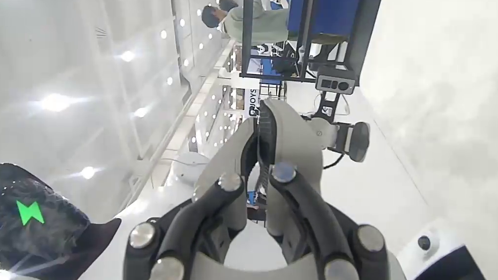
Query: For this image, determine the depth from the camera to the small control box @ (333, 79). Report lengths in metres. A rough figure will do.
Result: 0.40
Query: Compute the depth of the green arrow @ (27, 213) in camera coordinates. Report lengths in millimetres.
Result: 394
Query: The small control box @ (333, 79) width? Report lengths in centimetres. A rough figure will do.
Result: 6
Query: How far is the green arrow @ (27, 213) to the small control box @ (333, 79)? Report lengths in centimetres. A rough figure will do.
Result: 60
